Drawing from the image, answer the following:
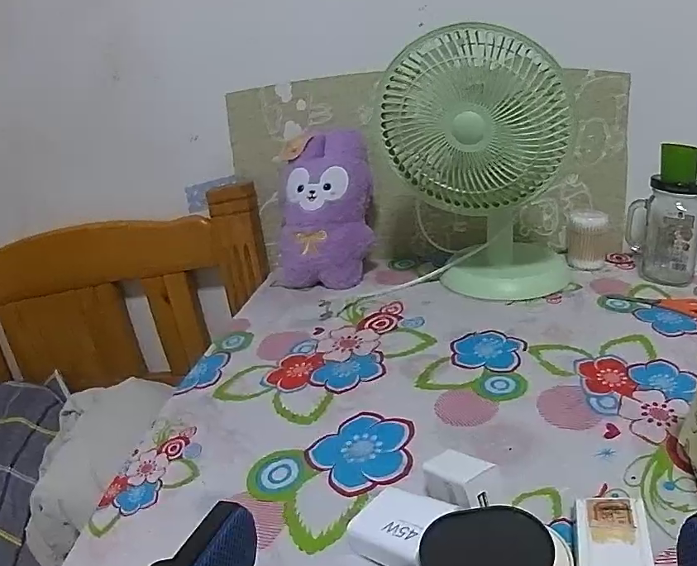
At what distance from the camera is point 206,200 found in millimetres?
802

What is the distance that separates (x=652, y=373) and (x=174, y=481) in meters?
0.43

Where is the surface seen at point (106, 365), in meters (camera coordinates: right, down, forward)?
(-0.494, 0.143, 0.933)

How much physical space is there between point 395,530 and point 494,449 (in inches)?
4.90

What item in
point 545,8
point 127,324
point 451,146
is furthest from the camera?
point 127,324

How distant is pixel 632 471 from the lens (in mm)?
298

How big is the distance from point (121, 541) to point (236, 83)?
64.1 centimetres

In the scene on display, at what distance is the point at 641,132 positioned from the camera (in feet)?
2.10

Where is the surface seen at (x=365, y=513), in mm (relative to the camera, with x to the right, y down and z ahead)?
(6, 136, 281)

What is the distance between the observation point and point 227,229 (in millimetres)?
770

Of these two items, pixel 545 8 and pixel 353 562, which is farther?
pixel 545 8

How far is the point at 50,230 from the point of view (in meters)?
0.87

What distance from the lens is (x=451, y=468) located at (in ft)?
0.93

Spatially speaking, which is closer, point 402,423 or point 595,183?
point 402,423

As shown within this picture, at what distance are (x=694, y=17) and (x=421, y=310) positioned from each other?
60.2cm

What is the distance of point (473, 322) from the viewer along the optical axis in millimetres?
547

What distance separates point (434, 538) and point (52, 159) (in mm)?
936

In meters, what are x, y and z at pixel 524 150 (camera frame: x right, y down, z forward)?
(0.174, -0.141, 0.490)

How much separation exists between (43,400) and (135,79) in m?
0.61

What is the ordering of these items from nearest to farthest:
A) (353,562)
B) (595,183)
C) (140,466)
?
(353,562), (140,466), (595,183)

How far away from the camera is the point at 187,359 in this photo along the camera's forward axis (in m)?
0.89

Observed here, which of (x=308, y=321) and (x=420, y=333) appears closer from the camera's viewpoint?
(x=420, y=333)

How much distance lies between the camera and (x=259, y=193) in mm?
790
